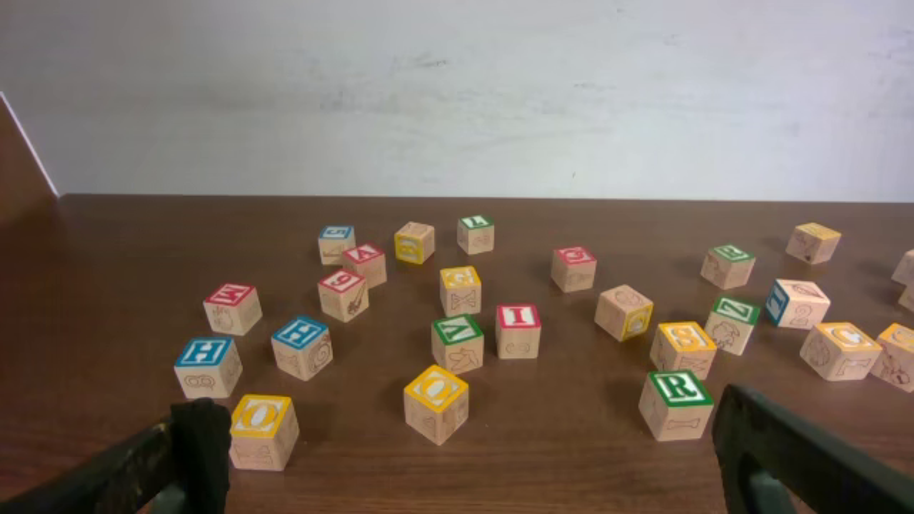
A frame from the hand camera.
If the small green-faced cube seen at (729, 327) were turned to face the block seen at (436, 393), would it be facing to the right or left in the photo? left
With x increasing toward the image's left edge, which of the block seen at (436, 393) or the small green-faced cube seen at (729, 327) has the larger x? the block
